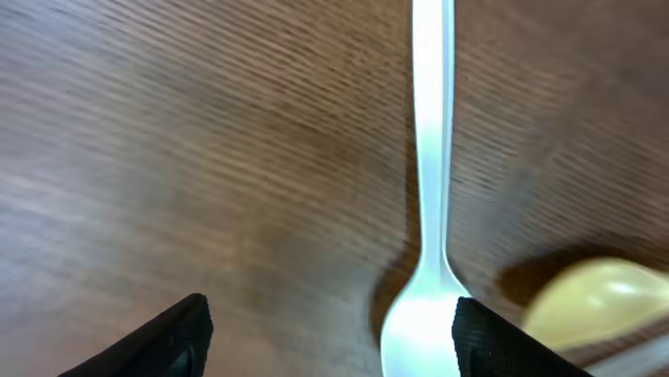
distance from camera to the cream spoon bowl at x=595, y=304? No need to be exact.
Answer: It's about 12 centimeters away.
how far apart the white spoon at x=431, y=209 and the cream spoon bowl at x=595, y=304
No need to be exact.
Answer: That's roughly 7 centimeters.
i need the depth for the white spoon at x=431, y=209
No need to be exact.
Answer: Approximately 11 centimeters.
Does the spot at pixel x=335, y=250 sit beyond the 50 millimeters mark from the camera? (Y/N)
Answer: Y.
